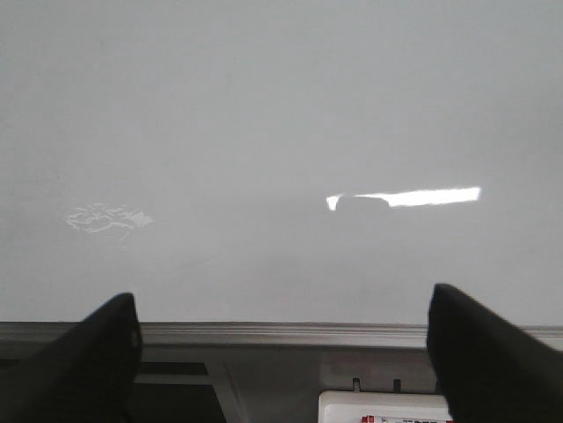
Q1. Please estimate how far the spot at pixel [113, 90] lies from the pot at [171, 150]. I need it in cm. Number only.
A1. not visible

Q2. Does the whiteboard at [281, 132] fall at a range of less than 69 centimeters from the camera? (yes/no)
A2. yes

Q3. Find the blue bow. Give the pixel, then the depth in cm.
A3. not in this picture

